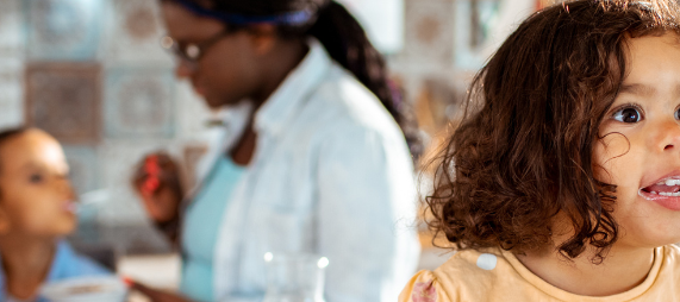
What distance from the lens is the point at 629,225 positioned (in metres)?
0.78

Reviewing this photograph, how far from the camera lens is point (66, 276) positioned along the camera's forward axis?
79.2 inches

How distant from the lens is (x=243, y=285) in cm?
164

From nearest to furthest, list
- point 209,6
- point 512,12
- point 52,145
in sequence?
1. point 209,6
2. point 52,145
3. point 512,12

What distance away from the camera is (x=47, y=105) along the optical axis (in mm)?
3671

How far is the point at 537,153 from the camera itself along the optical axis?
2.68 ft

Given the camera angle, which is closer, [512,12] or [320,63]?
[320,63]

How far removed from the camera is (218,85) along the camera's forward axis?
171cm

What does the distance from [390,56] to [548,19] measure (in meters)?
3.04

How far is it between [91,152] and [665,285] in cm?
311

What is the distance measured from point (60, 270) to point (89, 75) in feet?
5.85

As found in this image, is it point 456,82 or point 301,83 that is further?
point 456,82

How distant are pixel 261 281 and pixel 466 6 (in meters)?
2.55

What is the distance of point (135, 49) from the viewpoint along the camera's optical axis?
12.2ft

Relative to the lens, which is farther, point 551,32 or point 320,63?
point 320,63

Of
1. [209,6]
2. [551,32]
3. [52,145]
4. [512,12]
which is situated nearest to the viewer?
[551,32]

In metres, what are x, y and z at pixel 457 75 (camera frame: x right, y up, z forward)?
(0.47, 0.30, 3.98)

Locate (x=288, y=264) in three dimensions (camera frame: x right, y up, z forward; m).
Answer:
(-0.05, -0.11, 1.00)

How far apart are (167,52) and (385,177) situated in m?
2.27

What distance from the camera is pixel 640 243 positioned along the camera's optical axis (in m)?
0.79

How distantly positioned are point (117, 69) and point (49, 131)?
1.06 feet

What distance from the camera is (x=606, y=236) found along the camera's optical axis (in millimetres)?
794

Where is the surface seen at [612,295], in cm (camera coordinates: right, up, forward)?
(23, -12, 82)
